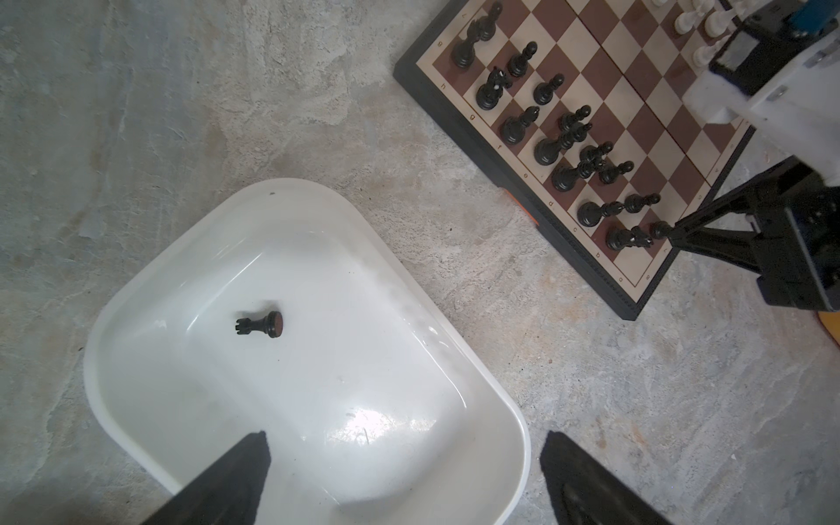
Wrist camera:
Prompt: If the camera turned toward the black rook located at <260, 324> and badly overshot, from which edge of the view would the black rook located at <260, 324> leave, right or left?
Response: right

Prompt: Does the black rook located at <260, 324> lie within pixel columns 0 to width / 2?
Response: yes

